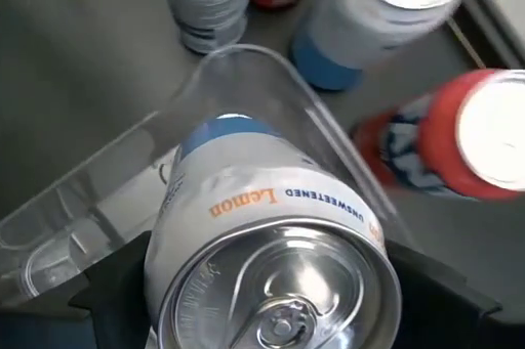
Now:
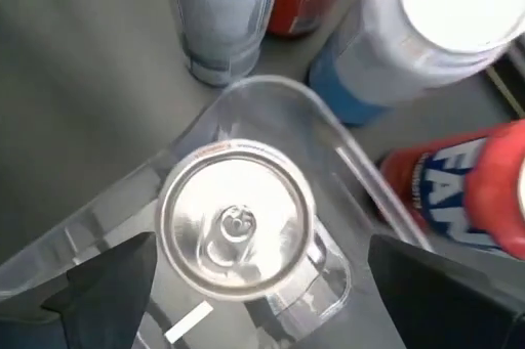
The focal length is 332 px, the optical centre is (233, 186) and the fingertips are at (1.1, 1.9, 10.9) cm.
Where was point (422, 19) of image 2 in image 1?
out of view
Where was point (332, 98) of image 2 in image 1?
[310, 65]
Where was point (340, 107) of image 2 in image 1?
[319, 73]
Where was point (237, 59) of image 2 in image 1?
[221, 28]
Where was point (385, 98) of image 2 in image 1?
[355, 60]
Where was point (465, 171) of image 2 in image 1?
[416, 123]
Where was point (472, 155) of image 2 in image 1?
[421, 110]
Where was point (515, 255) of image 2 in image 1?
[461, 194]
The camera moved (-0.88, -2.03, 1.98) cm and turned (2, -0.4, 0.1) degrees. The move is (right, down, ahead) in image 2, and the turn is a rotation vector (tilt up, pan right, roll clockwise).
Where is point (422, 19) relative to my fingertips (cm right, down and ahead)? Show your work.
In image 1: out of view, so can't triangulate
Estimated depth ≈ 12.6 cm
Right of the camera = (x − centre x) × depth ÷ focal length = (422 − 233) × 12.6 ÷ 332 = 7.2 cm
Down from the camera = (y − centre y) × depth ÷ focal length = (19 − 186) × 12.6 ÷ 332 = -6.3 cm
Offset = (right, down, depth) − fingertips = (7.2, -6.3, 12.6) − (1.1, 1.9, 10.9) = (6.1, -8.2, 1.7) cm
Between the fingers? no
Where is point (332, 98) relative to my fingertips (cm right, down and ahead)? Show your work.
In image 1: (310, 65)
Lens distortion: small
Corrected for the turn = (310, 65) rotated by (-2, 0.4, -0.1) degrees = (311, 78)
Disparity in x = 311 − 332 = -21 px
Pixels from centre = 311 − 233 = 78 px
Depth = (focal length × move right − pixels from centre × move ahead) ÷ disparity = (332 × (-0.88) − 78 × 1.98) ÷ (-21) = (-292.16 − 154.44) ÷ (-21) = -446.6 ÷ (-21) = 21.3 cm
Right of the camera = (x − centre x) × depth ÷ focal length = (332 − 233) × 21.3 ÷ 332 = 6.4 cm
Down from the camera = (y − centre y) × depth ÷ focal length = (98 − 186) × 21.3 ÷ 332 = -5.6 cm
Offset = (right, down, depth) − fingertips = (6.4, -5.6, 21.3) − (1.1, 1.9, 10.9) = (5.3, -7.5, 10.4) cm
Between the fingers? no
